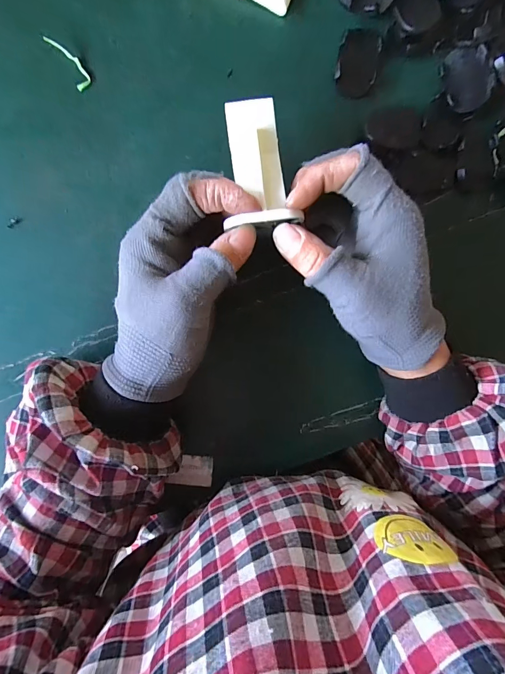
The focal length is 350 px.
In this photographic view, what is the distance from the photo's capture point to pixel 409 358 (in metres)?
0.216

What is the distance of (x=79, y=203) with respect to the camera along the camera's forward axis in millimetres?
259

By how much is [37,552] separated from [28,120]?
0.286m

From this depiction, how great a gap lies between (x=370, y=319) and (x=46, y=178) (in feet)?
0.808

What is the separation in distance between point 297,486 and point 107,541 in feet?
0.444

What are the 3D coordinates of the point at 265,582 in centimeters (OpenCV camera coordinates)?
(0.6, 11.1, 15.9)

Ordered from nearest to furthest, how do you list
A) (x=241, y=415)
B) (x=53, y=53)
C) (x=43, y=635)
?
(x=43, y=635), (x=53, y=53), (x=241, y=415)

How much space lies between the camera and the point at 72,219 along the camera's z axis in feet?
0.852

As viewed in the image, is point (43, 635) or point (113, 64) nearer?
point (43, 635)

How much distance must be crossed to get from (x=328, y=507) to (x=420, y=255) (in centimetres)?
16.1

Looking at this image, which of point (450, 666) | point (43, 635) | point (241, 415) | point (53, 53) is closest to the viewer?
point (450, 666)

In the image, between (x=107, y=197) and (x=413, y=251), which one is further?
(x=107, y=197)

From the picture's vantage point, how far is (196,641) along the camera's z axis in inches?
5.68

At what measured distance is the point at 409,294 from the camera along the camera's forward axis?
19.7cm

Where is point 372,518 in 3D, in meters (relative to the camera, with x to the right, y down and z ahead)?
(0.068, 0.102, 0.199)

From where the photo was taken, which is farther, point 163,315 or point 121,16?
point 121,16

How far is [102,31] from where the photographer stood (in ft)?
0.807

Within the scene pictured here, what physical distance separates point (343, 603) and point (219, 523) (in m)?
0.080

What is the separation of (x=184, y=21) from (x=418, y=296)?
0.812 ft

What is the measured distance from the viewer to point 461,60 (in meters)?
0.250

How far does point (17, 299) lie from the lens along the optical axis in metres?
0.265

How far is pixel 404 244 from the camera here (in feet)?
0.638

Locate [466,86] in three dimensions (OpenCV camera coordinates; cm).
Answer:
(15.2, -17.7, 25.0)
